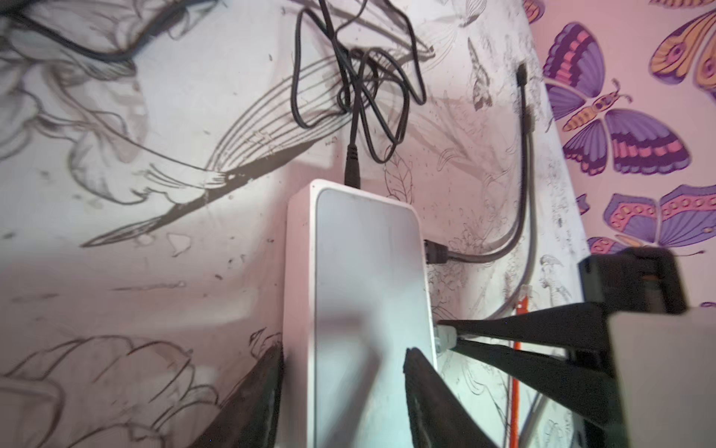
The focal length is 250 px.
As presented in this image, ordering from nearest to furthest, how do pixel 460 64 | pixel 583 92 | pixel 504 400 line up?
1. pixel 504 400
2. pixel 460 64
3. pixel 583 92

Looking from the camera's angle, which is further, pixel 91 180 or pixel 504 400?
pixel 504 400

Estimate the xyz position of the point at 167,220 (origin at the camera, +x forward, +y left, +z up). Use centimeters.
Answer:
(8.8, 6.2, -0.1)

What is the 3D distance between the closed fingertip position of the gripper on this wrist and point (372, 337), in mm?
15

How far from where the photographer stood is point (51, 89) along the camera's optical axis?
0.248ft

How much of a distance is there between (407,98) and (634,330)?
174 millimetres

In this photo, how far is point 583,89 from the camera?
1.708 ft

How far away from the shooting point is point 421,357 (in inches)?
3.30

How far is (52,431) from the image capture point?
2.59 inches

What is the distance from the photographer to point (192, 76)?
0.101 meters

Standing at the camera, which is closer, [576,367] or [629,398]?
[629,398]

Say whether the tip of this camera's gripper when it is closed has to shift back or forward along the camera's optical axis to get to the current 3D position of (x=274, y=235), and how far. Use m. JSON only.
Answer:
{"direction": "forward", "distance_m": 0.017}

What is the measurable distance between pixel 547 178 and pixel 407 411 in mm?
476

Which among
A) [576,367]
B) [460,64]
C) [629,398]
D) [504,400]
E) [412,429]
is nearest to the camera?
[629,398]

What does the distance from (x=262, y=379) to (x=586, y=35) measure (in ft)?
2.522

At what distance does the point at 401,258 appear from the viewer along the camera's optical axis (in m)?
0.120

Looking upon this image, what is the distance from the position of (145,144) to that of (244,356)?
8.0cm

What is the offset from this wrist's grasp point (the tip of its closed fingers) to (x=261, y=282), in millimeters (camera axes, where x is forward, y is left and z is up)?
(11, 33, 26)

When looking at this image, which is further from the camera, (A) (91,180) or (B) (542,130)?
(B) (542,130)

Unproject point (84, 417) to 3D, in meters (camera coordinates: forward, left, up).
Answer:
(0.069, 0.072, -0.051)

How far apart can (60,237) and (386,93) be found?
6.97 inches

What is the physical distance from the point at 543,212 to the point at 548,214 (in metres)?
0.021

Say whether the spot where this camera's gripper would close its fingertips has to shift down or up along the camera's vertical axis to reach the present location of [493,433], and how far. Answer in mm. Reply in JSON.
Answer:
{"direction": "down", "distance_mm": 104}

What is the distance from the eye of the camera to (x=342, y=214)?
104mm

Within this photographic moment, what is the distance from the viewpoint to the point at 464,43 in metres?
0.284

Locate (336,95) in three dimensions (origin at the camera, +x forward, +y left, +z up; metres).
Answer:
(0.148, 0.004, 0.068)

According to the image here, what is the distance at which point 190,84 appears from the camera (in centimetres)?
10.0
